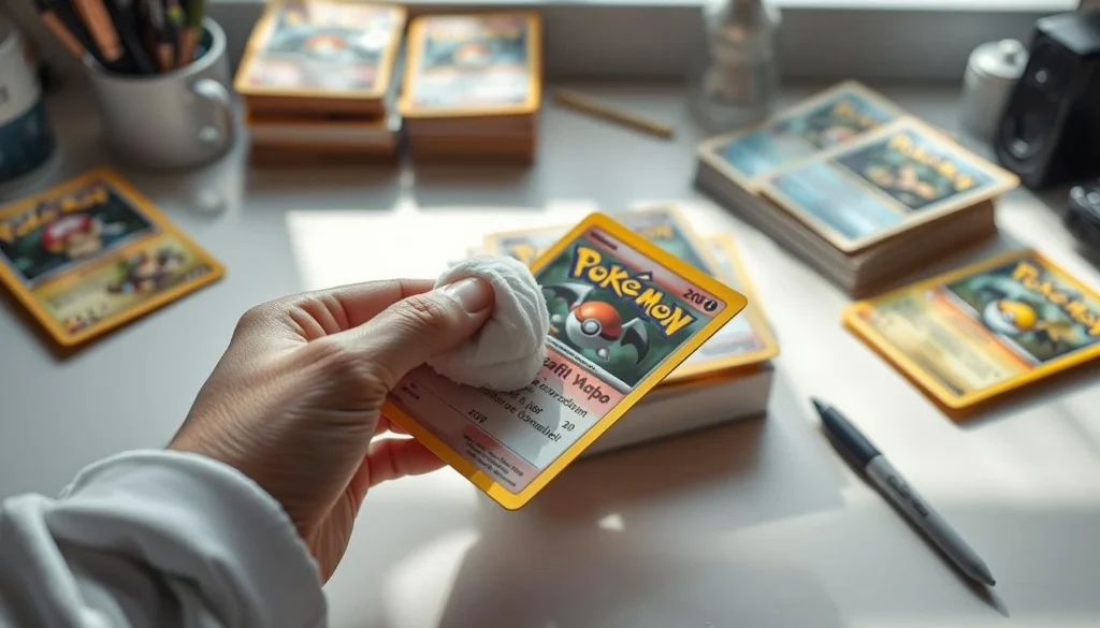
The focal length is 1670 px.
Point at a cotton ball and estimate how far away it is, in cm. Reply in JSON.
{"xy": [503, 330], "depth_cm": 53.4}
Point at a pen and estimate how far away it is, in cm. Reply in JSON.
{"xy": [901, 492], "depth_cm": 57.0}
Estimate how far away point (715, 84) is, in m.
0.71
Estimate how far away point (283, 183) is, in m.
0.70
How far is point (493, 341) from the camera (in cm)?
53.5
